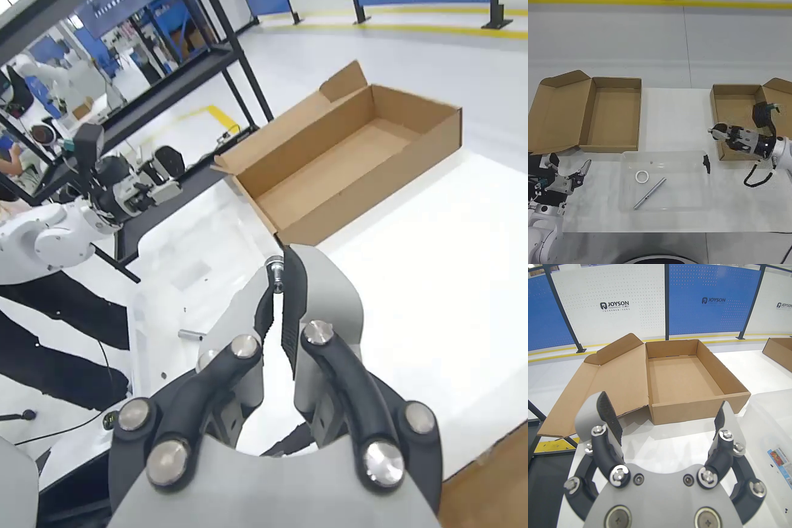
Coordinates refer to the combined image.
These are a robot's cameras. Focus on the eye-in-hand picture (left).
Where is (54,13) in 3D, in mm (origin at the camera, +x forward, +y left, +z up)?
(659, 509, 599)

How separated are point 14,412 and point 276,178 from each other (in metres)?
1.75

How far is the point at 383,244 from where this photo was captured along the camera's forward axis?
1.265ft

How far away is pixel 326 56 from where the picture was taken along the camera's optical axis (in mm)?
2152

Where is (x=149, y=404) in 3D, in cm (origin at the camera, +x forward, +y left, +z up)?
(7.5, 2.8, -3.5)

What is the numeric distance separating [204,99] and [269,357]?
121.10 inches

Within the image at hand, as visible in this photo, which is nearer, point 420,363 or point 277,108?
point 420,363

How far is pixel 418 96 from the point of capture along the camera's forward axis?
416 mm

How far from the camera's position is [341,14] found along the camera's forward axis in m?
2.32

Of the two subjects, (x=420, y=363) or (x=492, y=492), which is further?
(x=420, y=363)

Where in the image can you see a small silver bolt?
(273,266)

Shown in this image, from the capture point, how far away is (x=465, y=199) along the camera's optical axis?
0.36 meters

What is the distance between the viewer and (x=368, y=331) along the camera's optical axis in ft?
1.08

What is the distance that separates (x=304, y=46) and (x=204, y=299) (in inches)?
114.19

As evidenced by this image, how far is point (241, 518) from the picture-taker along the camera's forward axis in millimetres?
52

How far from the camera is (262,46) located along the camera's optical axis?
315.9 cm

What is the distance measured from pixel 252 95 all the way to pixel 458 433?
99.78 inches

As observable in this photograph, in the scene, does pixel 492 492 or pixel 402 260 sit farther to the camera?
pixel 402 260
